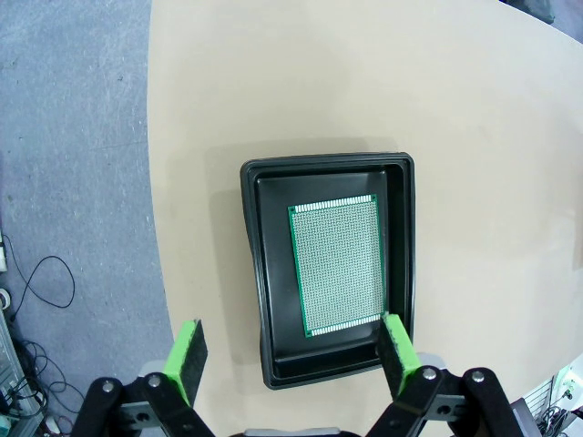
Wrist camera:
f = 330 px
1. Estimate depth: the spot at pixel x=189, y=258. (Unit: centimeters) Roughly is fine.
26
2. Quick one: depth of the spot at pixel x=396, y=137? (Unit: centimeters) Roughly is fine.
28
3. How far does the camera sit from the spot at pixel x=409, y=261? (Unit: centimeters) Roughly is fine.
27
4. Along the viewing direction, how far away is the spot at pixel x=441, y=309? (Unit: centimeters) Roughly is fine.
32
5. So how far away from us is the spot at pixel x=198, y=269 in this picture? (Unit: centimeters) Roughly is fine.
26
6. Does the camera see the spot at pixel x=25, y=100 at a greater distance than the spot at pixel x=254, y=239? Write 1 for yes and 0 for no.
1
